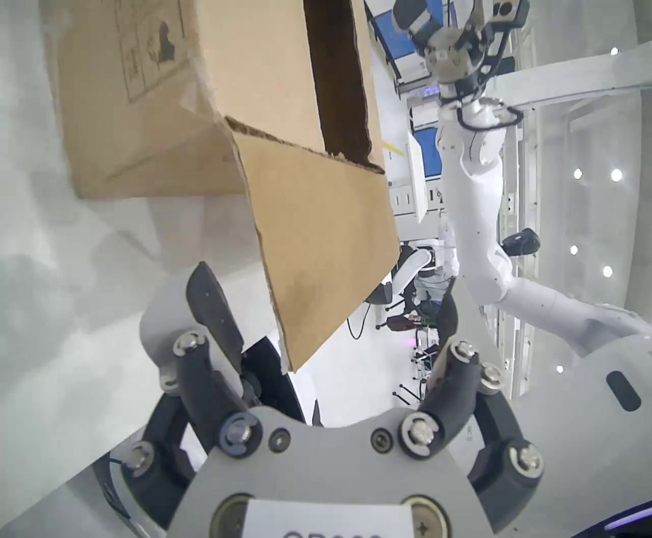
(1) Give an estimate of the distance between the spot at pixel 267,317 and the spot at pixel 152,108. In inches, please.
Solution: About 11.3 in
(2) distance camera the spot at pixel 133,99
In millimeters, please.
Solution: About 108 mm
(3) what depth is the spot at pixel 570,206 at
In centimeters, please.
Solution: About 523.5 cm
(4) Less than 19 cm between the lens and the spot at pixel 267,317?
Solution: No
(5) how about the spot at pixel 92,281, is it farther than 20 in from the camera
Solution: No
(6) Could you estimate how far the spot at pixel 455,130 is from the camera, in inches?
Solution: About 15.1 in
